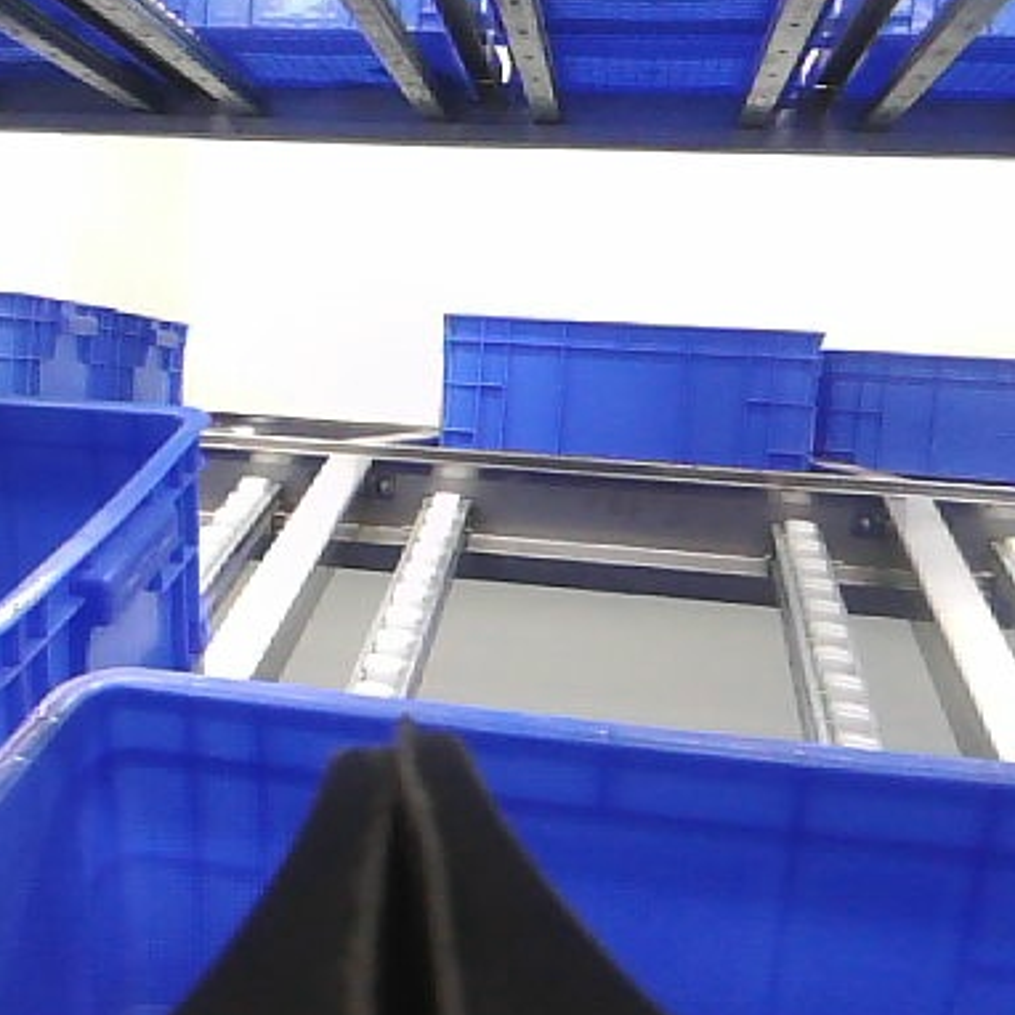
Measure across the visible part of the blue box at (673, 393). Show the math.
Real size ≈ 41.3 cm
Edge pixels: (445, 380), (814, 402)
Apparent size = sqrt((814 - 445)^2 + (402 - 380)^2) = 370 px
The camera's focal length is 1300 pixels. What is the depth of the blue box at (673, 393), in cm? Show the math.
Depth = focal length * real size / apparent size = 1300 * 41.3 / 370 = 145.1 cm
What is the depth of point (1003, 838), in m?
0.466
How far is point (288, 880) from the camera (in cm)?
8.9
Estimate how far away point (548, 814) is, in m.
0.495
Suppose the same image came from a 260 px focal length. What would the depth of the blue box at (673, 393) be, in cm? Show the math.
Depth = focal length * real size / apparent size = 260 * 41.3 / 370 = 29.0 cm
